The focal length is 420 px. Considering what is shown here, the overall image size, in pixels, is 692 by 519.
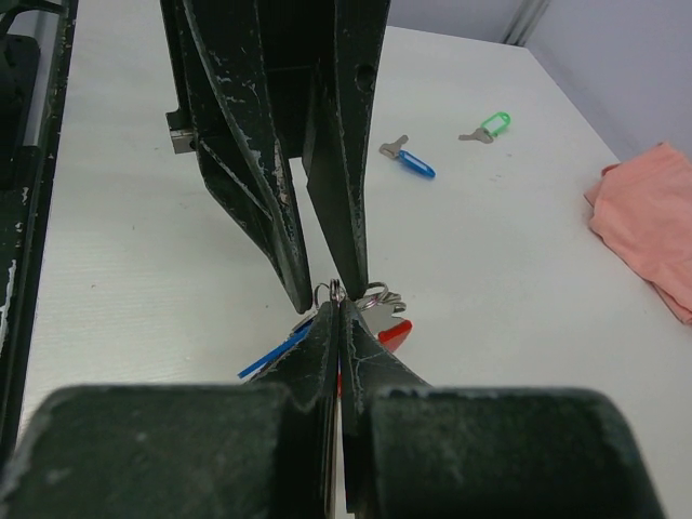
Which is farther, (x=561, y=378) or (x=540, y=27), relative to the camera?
(x=540, y=27)

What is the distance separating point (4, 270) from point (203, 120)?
0.227m

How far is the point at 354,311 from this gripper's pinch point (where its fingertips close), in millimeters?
19

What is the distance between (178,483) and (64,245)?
0.341m

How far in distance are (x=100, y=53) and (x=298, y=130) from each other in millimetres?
388

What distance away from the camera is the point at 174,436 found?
1.25 inches

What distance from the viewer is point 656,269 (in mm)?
454

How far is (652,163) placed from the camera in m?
0.472

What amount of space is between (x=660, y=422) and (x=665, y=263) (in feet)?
0.594

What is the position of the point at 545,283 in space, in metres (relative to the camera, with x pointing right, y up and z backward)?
(0.199, -0.023, -0.418)

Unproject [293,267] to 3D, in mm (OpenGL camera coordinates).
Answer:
(-18, -2, -149)

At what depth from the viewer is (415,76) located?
1.917 ft

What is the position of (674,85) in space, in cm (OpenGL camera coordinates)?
(43.7, 23.3, -55.6)

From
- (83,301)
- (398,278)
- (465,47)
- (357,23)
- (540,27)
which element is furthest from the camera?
(540,27)

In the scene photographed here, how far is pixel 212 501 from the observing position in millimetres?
29

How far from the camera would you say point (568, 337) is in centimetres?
38.6

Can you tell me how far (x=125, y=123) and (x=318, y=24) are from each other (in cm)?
32.3

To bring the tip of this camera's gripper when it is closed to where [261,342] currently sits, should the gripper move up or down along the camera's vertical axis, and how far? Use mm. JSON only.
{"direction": "down", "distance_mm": 42}

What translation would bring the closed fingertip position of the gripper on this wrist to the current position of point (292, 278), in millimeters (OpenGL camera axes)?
(-17, 11, -1)

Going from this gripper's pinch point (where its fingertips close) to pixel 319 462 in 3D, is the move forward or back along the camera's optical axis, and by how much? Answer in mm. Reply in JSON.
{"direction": "back", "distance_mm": 95}

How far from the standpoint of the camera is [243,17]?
0.389ft

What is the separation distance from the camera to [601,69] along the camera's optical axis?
2.121 ft

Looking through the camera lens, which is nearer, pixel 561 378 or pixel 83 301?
pixel 83 301

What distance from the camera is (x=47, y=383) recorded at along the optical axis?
0.254 m

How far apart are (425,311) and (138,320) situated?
0.729 ft

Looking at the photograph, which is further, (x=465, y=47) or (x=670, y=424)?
(x=465, y=47)

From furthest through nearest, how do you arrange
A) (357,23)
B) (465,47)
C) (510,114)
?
(465,47) > (510,114) > (357,23)
